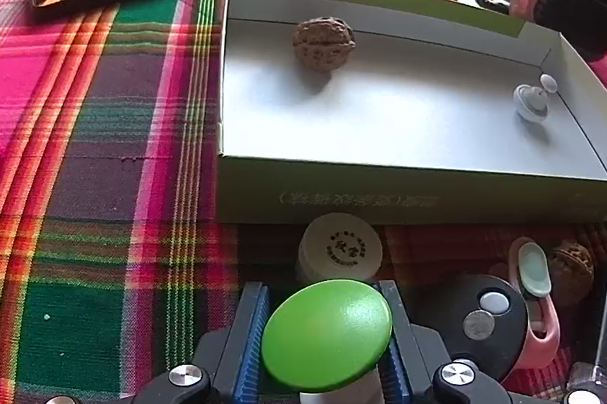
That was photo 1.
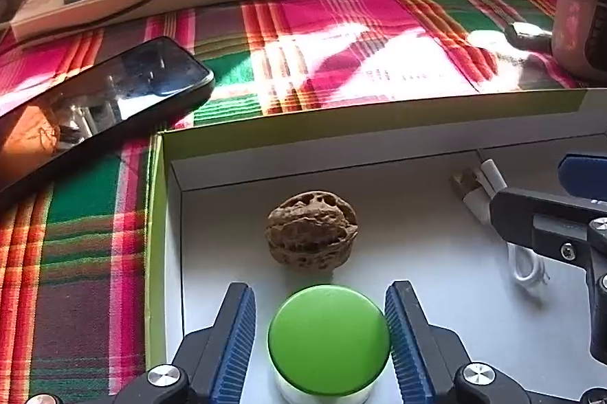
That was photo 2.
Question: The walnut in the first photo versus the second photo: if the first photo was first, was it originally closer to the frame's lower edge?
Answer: no

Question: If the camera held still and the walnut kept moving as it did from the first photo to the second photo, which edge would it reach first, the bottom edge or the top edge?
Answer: the bottom edge

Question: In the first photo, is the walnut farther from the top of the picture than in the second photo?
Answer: no

